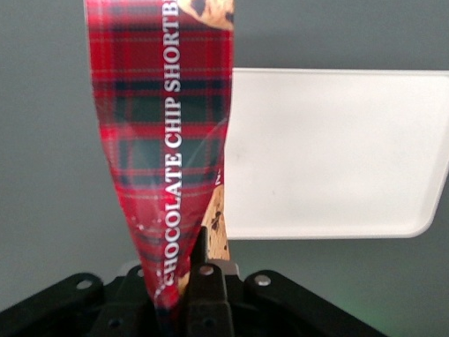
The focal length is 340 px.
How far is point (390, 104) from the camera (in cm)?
46.3
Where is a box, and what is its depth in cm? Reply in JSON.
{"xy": [163, 91], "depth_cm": 8.5}
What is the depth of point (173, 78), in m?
0.084
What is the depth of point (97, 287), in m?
0.108
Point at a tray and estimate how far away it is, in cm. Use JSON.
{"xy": [336, 152], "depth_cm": 48.9}
